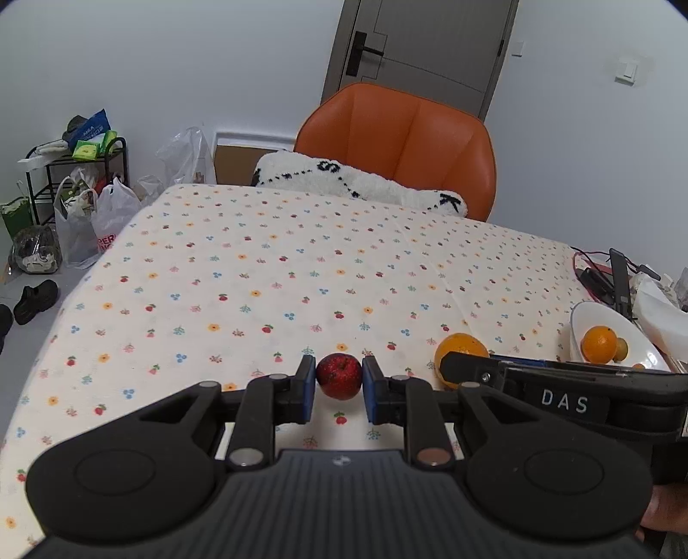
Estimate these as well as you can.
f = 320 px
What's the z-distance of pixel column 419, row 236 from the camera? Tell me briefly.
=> 37.6 cm or so.
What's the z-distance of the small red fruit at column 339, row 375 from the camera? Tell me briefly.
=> 14.3 cm or so.
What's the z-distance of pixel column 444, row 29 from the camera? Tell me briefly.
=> 113.4 cm or so.
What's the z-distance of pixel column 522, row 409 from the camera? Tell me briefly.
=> 7.6 cm or so.
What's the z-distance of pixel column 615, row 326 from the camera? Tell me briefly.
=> 26.7 cm or so.
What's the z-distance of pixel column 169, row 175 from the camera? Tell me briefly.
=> 122.8 cm or so.
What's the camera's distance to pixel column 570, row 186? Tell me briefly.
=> Its depth is about 95.4 cm.
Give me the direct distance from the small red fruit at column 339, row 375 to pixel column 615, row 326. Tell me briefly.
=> roughly 34.2 cm
